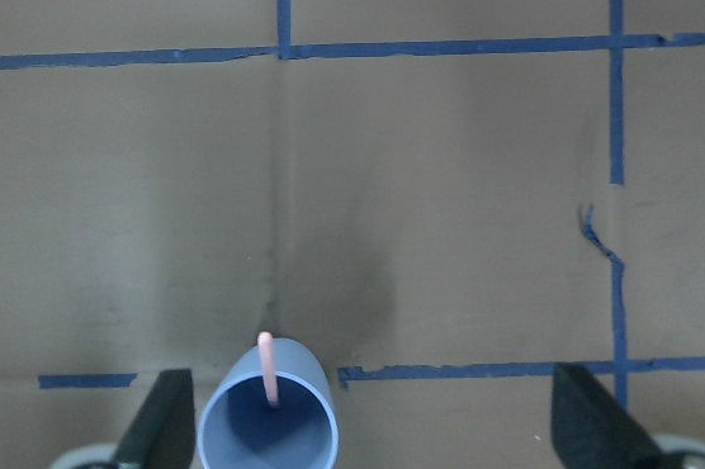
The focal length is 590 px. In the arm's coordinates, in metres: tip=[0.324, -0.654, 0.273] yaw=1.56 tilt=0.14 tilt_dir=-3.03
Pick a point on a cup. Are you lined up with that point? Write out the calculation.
Cup: at (245, 434)
Going straight down, the gripper lands at: (351, 262)
Gap right in the picture ≈ -0.073 m
Gap up in the picture ≈ -0.107 m
Picture right, in the arm's axes = (cos(yaw), sin(yaw)) = (cos(1.56), sin(1.56)) = (0.011, 1.000)
Picture up, in the arm's axes = (-sin(yaw), cos(yaw)) = (-1.000, 0.011)
Move = gap right × picture right + gap up × picture up = -0.073 × (0.011, 1.000) + (-0.107) × (-1.000, 0.011) = (0.106, -0.074) m
Target = tip + move = (0.324, -0.654) + (0.106, -0.074) = (0.430, -0.728) m
Distance to move = √(0.106² + (-0.074)²) = 0.129 m
Lined up (within 0.02 m)? 0.129 ≥ 0.02, so no
